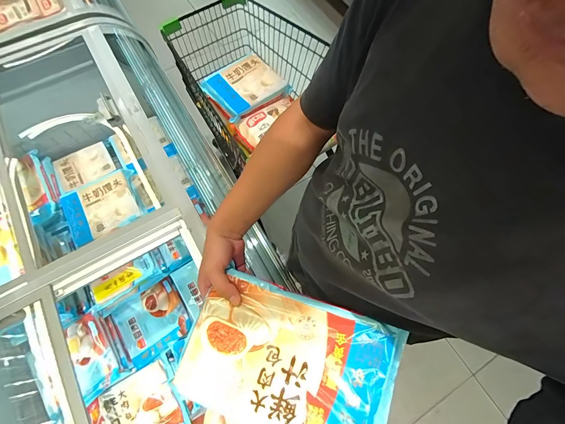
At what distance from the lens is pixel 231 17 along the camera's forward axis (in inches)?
47.63

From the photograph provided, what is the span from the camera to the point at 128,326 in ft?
3.06

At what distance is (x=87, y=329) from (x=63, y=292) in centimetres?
29.1

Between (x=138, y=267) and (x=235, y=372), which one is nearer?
(x=235, y=372)

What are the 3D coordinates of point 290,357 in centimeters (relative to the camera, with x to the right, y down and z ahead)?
(1.1, 20.4, 41.0)

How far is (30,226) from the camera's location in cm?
93.3

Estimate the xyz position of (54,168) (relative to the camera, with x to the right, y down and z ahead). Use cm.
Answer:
(-88.3, -16.9, 112.6)

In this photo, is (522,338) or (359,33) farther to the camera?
(359,33)

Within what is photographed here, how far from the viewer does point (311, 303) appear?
1.386 feet

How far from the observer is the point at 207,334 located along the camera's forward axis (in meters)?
0.43

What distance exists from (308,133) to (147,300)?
809mm

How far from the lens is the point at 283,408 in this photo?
1.282 feet

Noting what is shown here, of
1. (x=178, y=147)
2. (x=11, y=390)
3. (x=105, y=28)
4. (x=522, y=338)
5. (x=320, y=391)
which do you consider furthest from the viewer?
(x=178, y=147)

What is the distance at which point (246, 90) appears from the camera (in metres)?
1.06

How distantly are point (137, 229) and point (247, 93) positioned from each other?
0.65m

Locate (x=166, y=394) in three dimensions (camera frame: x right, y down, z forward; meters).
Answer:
(-0.334, 0.522, 0.833)

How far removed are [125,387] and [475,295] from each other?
38.84 inches

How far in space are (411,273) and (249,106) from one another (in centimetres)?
90.9

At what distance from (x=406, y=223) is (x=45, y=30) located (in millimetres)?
1217

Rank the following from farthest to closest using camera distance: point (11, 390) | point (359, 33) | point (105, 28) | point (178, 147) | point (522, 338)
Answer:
point (178, 147) > point (105, 28) > point (11, 390) > point (359, 33) > point (522, 338)

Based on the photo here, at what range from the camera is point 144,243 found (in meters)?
0.67

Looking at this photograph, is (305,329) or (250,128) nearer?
(305,329)

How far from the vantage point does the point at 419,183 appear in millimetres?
246
